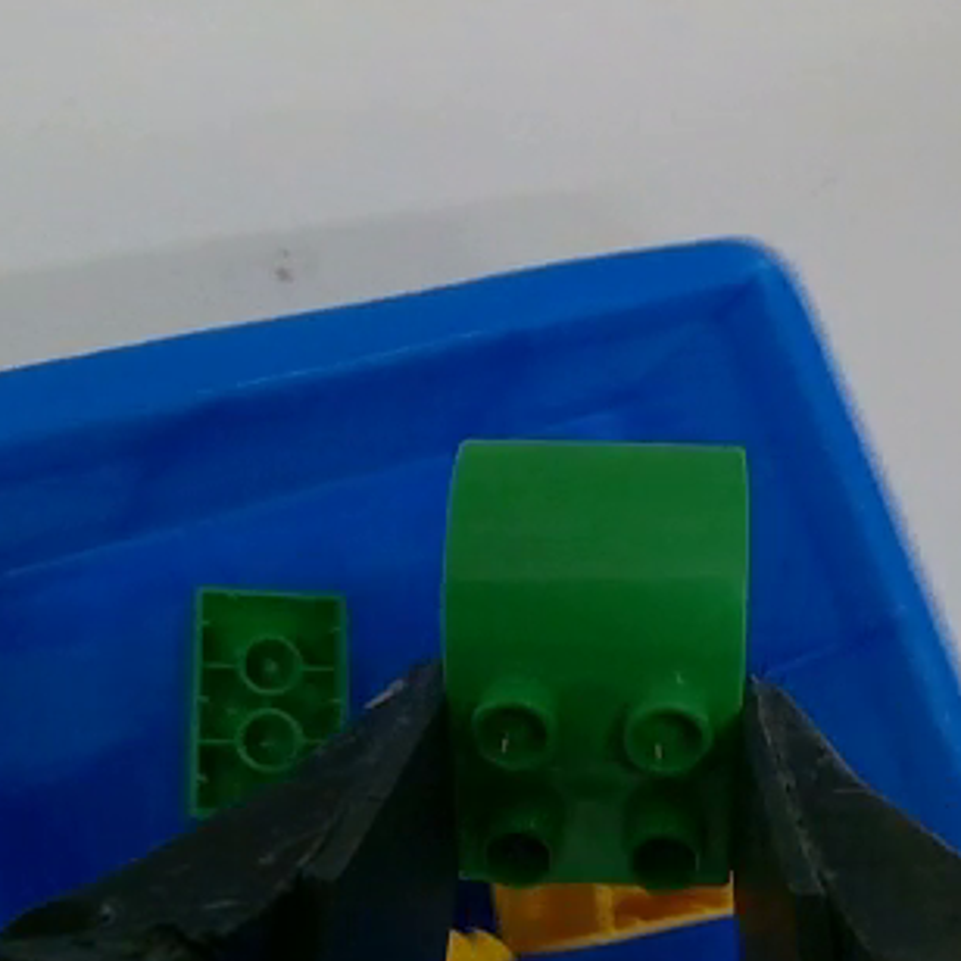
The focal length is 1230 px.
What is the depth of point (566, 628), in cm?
12.9
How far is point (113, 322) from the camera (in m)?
0.29
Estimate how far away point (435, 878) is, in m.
0.12
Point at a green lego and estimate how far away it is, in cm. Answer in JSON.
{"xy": [594, 556], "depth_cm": 12.9}
